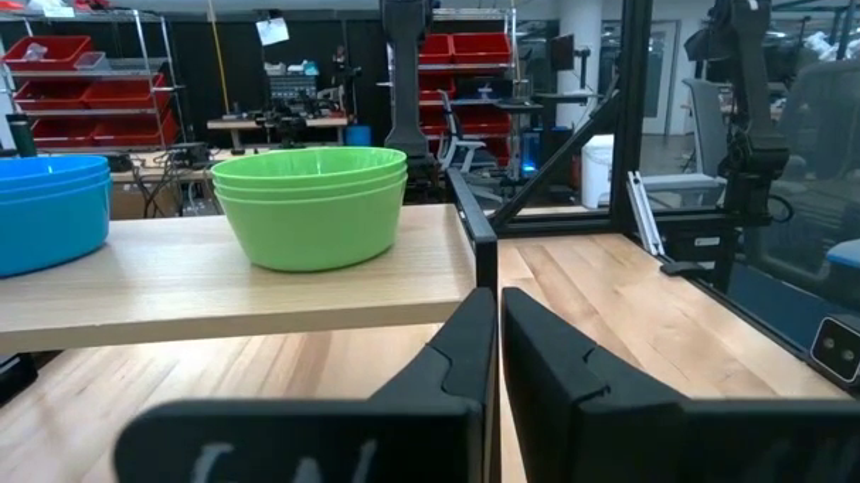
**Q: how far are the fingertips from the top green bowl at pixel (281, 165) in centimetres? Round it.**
approx. 27 cm

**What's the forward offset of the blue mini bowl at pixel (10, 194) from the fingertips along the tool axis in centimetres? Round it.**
approx. 15 cm

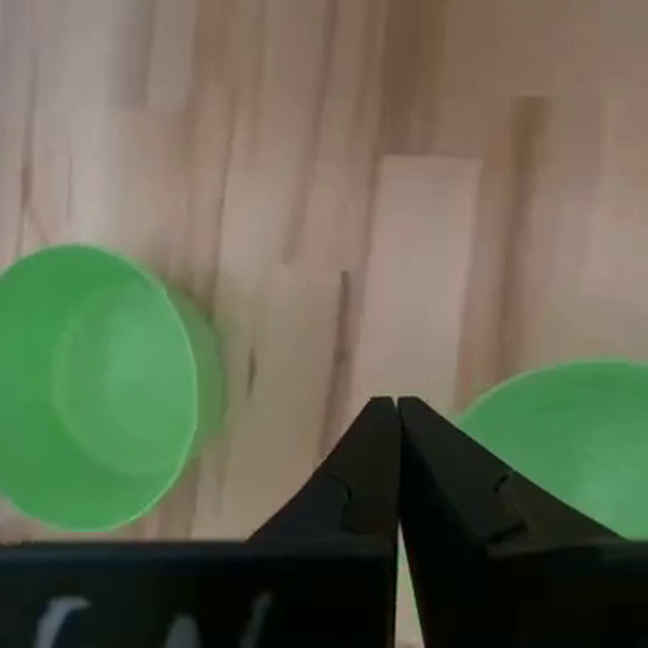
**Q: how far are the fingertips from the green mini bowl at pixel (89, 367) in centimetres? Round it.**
approx. 22 cm

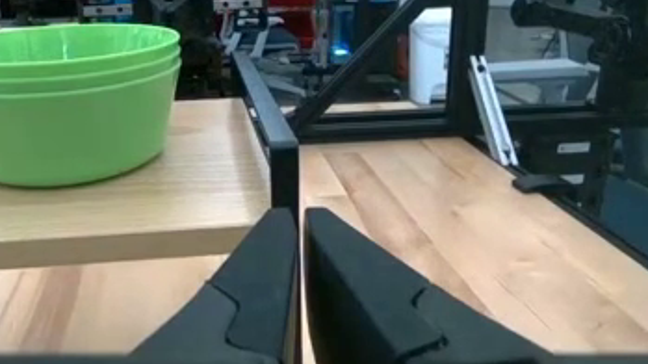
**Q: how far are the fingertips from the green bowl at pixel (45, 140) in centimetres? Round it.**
approx. 17 cm

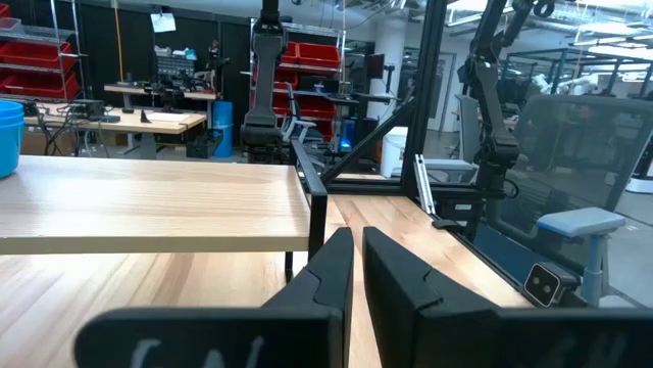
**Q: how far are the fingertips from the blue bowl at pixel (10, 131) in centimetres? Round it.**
approx. 33 cm

